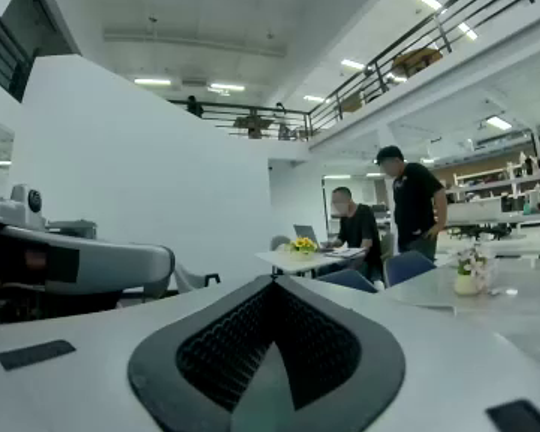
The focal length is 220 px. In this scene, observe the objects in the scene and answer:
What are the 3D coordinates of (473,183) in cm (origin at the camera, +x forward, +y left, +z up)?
(227.2, -257.0, 29.4)

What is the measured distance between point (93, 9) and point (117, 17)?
22.01 inches

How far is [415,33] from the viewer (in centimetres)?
237.1

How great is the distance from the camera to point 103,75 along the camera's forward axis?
1938 millimetres

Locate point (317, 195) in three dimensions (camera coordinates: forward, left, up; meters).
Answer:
(5.906, -1.264, 0.531)

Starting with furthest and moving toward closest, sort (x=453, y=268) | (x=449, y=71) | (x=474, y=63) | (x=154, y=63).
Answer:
(x=154, y=63)
(x=449, y=71)
(x=474, y=63)
(x=453, y=268)

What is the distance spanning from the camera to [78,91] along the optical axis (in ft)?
5.727

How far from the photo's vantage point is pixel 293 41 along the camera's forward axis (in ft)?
15.100

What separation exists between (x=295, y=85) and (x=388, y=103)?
293.7cm

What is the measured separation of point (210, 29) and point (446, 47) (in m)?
4.734

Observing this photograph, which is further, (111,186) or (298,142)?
(298,142)

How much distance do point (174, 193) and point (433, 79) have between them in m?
3.508

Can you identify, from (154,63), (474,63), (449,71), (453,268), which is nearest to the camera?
(453,268)

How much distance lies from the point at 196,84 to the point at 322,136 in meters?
3.775

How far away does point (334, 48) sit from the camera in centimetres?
392.2

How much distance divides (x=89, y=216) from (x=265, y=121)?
4215 mm

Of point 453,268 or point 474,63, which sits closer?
point 453,268

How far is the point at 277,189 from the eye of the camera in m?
5.500

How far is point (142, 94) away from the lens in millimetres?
2224

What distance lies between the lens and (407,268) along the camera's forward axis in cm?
111.1

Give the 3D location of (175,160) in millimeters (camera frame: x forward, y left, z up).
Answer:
(2429, 1084, 603)

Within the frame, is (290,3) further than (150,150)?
Yes

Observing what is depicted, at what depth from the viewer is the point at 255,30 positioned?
13.566 ft
